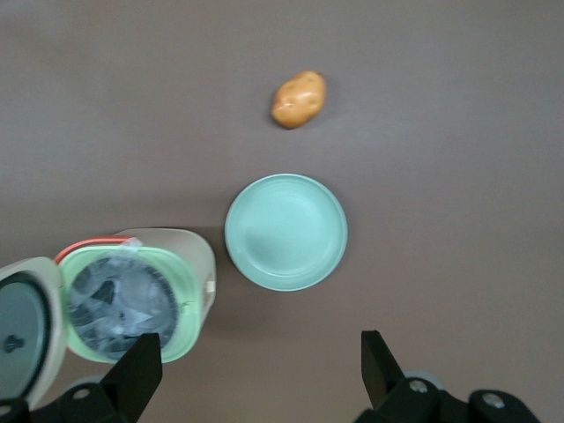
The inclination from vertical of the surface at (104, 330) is 87 degrees.
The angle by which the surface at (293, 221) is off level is 0 degrees.
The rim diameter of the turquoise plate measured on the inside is 19cm.
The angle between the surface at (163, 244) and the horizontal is 88 degrees.
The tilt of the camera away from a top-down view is 9 degrees.
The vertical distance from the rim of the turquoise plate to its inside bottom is 2cm.
